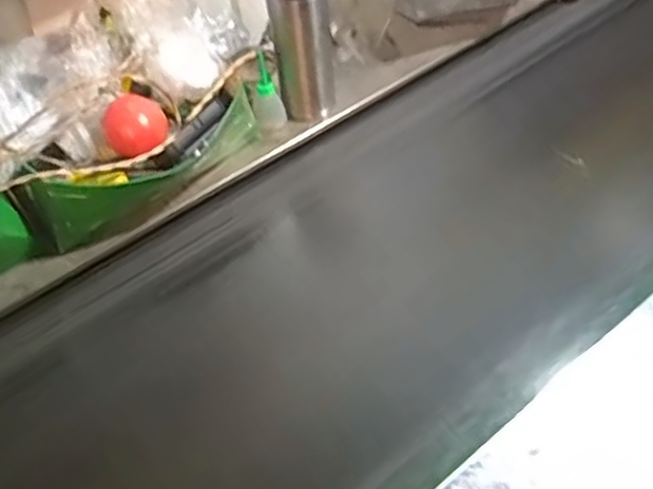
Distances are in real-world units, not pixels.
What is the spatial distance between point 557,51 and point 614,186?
0.26m

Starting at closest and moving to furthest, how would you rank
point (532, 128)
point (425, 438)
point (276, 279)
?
point (425, 438) < point (276, 279) < point (532, 128)

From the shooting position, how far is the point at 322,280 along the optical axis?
967 millimetres

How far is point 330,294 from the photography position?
3.176 feet

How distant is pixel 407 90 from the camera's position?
3.607 ft

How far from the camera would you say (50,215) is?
816 mm

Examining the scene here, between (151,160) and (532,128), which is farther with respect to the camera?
(532,128)

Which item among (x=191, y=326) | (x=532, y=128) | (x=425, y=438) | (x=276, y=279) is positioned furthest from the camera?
(x=532, y=128)

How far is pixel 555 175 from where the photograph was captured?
46.83 inches

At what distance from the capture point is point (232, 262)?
0.90 meters

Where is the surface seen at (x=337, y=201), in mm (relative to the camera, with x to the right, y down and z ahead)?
(16, -63, 1009)

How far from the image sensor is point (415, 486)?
647mm

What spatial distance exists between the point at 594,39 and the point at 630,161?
23.2 cm

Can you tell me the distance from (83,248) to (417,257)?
1.612 ft

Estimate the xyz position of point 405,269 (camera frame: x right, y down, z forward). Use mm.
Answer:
(122, 39, 1037)

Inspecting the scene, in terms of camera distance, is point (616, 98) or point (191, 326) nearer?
point (191, 326)

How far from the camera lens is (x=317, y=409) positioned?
756 mm

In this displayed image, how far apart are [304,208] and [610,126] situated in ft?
1.92

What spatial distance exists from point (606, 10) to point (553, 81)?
169mm

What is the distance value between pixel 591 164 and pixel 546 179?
3.05 inches

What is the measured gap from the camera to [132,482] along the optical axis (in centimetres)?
65.5

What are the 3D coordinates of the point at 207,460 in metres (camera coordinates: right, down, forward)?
(-0.126, 0.228, 0.701)
